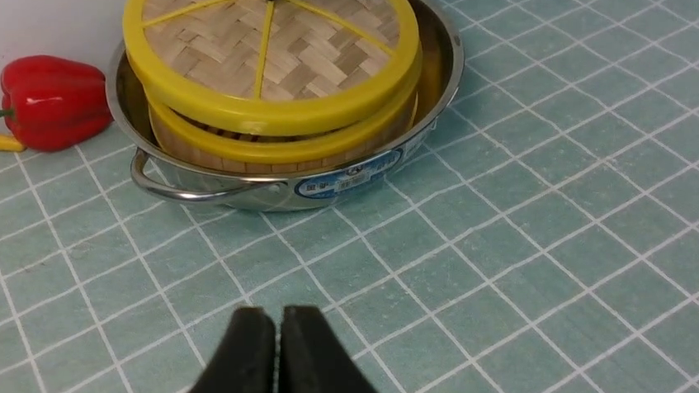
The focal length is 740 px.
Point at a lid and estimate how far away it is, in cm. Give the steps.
Location: (283, 67)
Opposite edges: (123, 20), (418, 58)
Size in the image = sqrt((418 - 123)^2 + (58 - 20)^2) = 297 px
True size: about 21.5 cm
Depth = focal length * true size / size in the image = 740 * 21.5 / 297 = 53.6 cm
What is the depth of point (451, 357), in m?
0.459
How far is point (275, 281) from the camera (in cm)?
51.2
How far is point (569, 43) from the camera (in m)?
0.681
